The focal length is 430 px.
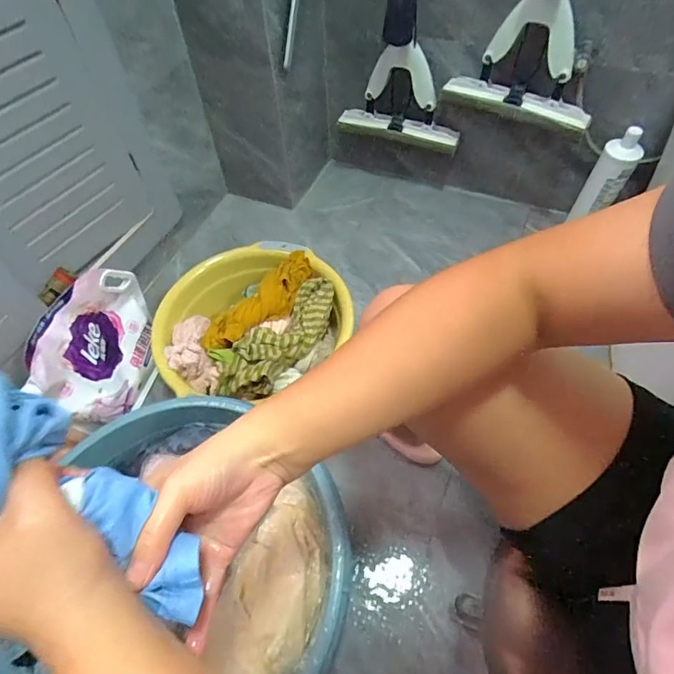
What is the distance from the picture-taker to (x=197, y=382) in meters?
0.769

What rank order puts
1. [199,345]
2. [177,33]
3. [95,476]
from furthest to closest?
1. [177,33]
2. [199,345]
3. [95,476]

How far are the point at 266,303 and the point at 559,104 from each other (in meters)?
0.771

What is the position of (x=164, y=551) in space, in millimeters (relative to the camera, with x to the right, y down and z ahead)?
(-101, 126, 254)

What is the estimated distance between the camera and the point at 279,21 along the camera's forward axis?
2.731 feet

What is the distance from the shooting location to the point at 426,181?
126.2cm

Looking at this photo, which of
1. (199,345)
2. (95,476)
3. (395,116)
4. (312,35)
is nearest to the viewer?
(95,476)

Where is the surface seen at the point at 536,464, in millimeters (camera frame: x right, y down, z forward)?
(175, 112, 378)

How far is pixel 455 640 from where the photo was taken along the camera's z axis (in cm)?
63.5

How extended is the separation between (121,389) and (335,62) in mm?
887

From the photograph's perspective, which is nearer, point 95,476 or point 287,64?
point 95,476

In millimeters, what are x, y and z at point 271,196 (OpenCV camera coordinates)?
(-175, -377, 1156)

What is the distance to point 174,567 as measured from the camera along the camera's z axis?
250 mm

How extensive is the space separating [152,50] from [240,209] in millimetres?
391

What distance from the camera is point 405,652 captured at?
627 mm

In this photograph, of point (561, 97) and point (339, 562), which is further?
point (561, 97)

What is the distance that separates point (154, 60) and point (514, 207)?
938 millimetres

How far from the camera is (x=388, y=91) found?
107.2cm

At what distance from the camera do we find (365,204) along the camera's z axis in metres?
1.152

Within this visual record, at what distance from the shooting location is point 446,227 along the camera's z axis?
3.768 feet

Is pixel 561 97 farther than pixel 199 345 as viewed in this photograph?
Yes

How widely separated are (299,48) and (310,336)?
26.79 inches

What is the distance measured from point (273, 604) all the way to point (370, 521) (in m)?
0.219
